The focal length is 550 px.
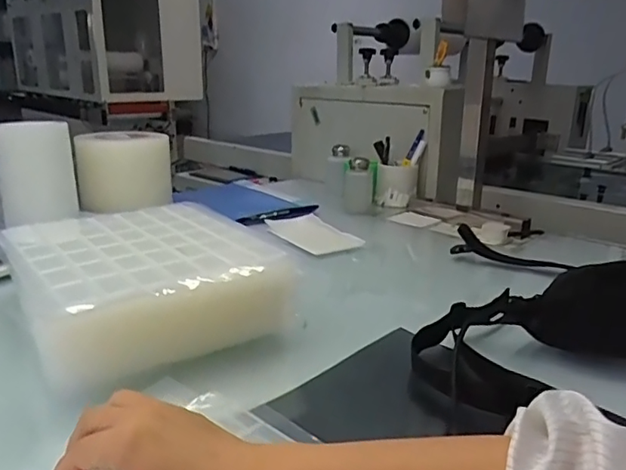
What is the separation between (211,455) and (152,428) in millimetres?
37

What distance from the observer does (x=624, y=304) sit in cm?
56.2

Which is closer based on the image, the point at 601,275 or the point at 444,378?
the point at 444,378

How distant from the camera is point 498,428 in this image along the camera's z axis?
18.02 inches

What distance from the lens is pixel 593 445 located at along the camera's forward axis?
0.28 meters

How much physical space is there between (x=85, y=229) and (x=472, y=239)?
55.3cm

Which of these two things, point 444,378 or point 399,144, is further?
point 399,144

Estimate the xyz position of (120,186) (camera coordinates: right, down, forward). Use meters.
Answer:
(-0.358, -0.091, 1.026)

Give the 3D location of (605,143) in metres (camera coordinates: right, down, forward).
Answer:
(0.854, -0.268, 1.581)

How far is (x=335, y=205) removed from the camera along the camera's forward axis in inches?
53.55

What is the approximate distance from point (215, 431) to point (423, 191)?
1.05 meters

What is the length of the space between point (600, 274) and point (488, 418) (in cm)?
23.0

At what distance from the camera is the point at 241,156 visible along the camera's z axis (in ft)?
6.71

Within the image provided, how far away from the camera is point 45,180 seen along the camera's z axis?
0.90m

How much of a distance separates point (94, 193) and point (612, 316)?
0.86 meters

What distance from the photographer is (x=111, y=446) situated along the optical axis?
31.4cm

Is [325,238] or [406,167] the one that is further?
[406,167]

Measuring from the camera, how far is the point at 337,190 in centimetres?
133.8

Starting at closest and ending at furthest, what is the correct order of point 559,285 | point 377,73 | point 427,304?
1. point 559,285
2. point 427,304
3. point 377,73

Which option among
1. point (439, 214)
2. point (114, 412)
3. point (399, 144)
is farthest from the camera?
point (399, 144)

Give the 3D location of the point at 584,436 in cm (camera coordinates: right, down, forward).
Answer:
(14.5, 10.8, 29.0)

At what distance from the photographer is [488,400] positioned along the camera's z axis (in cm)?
47.1

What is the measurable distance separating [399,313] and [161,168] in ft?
1.78
